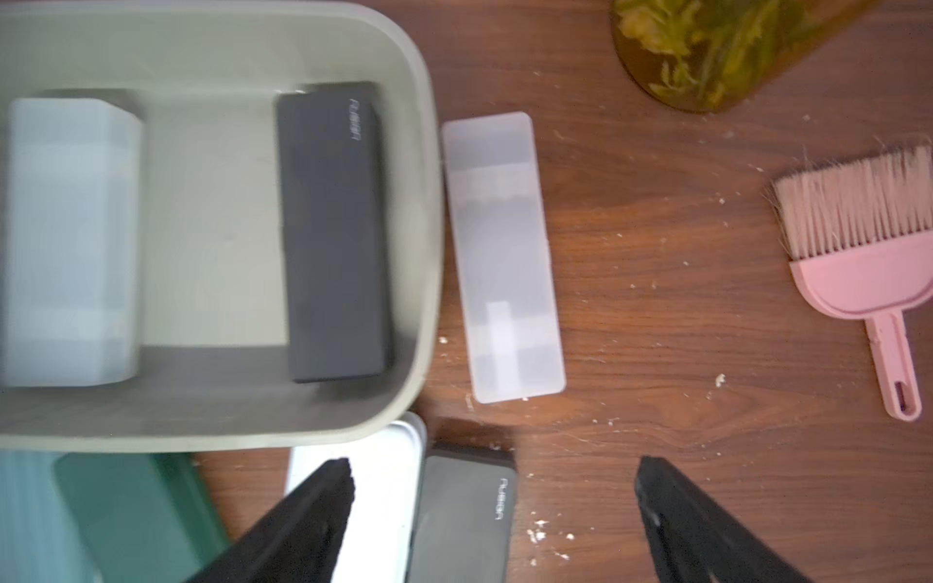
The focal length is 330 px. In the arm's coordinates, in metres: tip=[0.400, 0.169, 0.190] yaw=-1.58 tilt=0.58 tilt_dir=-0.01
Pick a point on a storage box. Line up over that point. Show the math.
Storage box: at (202, 61)
Going straight down, the gripper lands at: (478, 392)
Offset right in the picture: about -0.205 m
Offset up in the picture: about 0.224 m
Picture right, in the arm's axes = (cos(yaw), sin(yaw)) = (cos(-1.58), sin(-1.58)) = (-0.009, -1.000)
Picture up, in the arm's axes = (-sin(yaw), cos(yaw)) = (1.000, -0.009)
Move = offset right * picture right + offset up * picture up = -0.205 * (-0.009, -1.000) + 0.224 * (1.000, -0.009) = (0.226, 0.203) m
Goal = tip + move = (0.400, 0.169) + (0.226, 0.203) = (0.626, 0.372) m
Length of the move = sqrt(0.226^2 + 0.203^2) = 0.304 m
Lined up already (within 0.02 m)? 0.304 >= 0.02, so no
